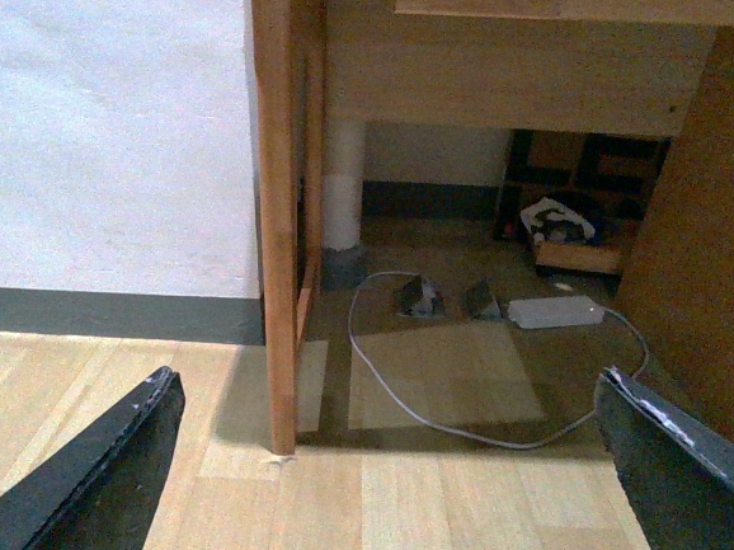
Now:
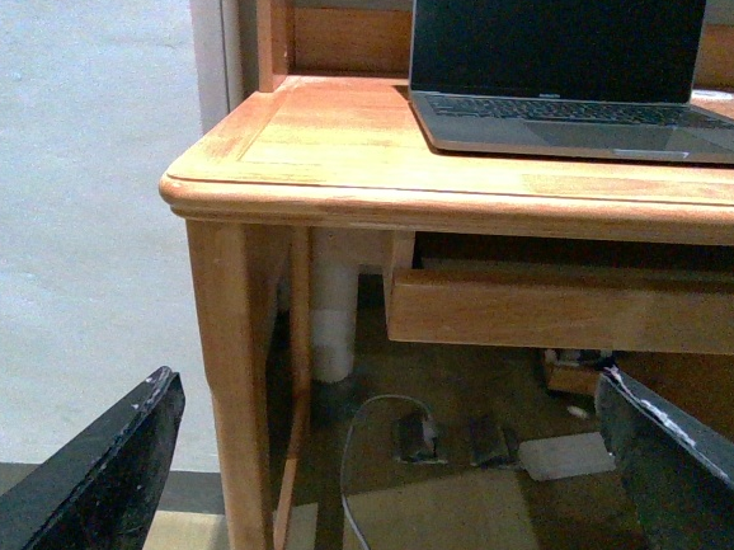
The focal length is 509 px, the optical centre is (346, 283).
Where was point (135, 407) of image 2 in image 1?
on the gripper
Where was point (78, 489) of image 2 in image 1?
on the gripper
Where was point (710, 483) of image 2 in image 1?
on the gripper
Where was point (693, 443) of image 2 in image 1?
on the gripper
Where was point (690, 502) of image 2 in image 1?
on the gripper
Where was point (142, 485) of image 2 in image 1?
on the gripper
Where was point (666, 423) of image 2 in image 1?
on the gripper
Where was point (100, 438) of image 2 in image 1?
on the gripper
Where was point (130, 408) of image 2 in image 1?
on the gripper
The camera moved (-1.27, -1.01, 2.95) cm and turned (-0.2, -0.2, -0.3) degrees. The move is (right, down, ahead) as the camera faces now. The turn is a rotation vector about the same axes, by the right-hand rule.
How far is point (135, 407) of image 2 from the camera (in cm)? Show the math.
Same point in image 1: it moves with the camera, so can't triangulate
Depth ≈ 8.5 cm
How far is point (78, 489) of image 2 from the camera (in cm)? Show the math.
Same point in image 1: it moves with the camera, so can't triangulate
Depth ≈ 6.8 cm
